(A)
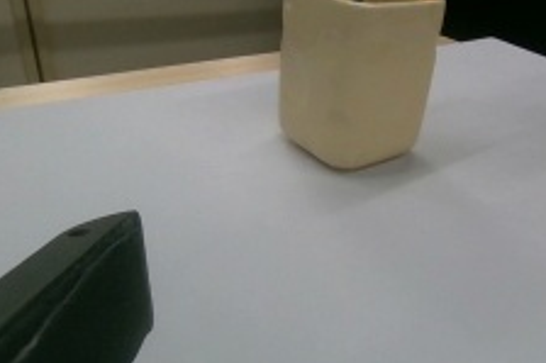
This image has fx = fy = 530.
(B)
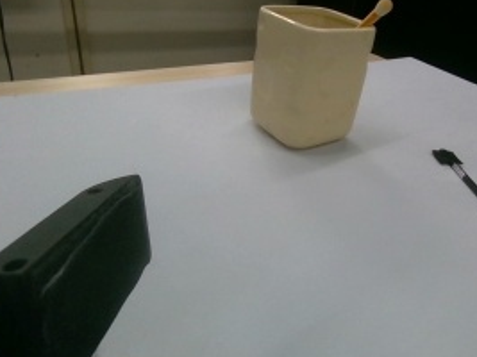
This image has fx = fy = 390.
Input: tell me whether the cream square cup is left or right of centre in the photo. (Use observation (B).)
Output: Right.
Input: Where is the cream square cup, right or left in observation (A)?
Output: Right.
